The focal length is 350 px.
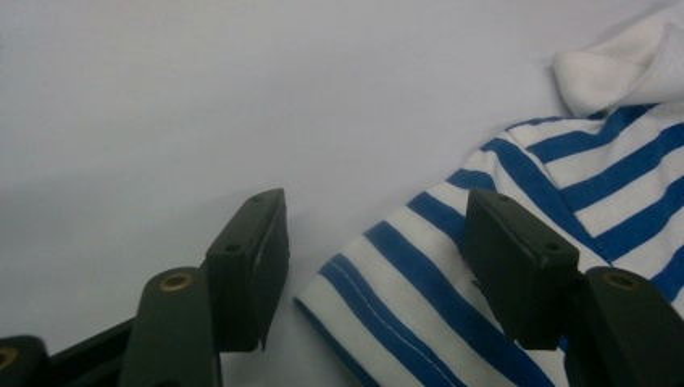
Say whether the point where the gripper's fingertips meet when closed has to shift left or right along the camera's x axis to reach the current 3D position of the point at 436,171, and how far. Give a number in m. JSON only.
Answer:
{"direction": "right", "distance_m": 0.025}

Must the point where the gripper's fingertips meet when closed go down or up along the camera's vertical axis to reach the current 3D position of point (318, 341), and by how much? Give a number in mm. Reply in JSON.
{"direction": "down", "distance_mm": 35}

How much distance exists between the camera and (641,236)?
122 mm

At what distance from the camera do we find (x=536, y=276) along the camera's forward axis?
0.066m

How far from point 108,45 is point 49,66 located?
22 millimetres

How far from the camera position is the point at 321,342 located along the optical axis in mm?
100

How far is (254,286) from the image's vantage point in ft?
0.222

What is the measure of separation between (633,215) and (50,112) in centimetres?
21.1

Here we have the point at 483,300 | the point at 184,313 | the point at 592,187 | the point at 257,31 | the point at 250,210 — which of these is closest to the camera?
the point at 184,313

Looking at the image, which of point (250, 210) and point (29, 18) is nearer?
point (250, 210)

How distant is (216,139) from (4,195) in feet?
0.214

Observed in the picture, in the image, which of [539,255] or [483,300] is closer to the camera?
[539,255]

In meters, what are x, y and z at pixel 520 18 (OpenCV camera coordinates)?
(0.091, -0.089, 0.178)

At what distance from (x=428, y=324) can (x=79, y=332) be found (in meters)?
0.096

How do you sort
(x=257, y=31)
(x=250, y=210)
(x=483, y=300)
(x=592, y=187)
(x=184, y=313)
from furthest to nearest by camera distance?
1. (x=257, y=31)
2. (x=592, y=187)
3. (x=483, y=300)
4. (x=250, y=210)
5. (x=184, y=313)

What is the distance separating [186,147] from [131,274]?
4.5 cm

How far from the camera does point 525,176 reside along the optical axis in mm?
126

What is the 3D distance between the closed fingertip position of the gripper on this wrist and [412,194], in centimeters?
1.9

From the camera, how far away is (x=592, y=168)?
13.2cm

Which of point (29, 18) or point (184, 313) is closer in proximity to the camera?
point (184, 313)

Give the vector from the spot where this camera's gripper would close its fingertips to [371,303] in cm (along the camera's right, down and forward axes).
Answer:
(-0.1, 2.6, -1.0)

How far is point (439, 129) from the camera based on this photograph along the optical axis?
0.138 meters

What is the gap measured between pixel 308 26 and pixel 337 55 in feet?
0.071

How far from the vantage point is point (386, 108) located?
140 millimetres

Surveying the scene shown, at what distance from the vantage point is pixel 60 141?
118 millimetres

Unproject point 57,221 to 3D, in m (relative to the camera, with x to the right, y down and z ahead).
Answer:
(-0.087, 0.009, 0.105)

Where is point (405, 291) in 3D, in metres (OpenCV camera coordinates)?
(0.019, 0.030, 0.107)
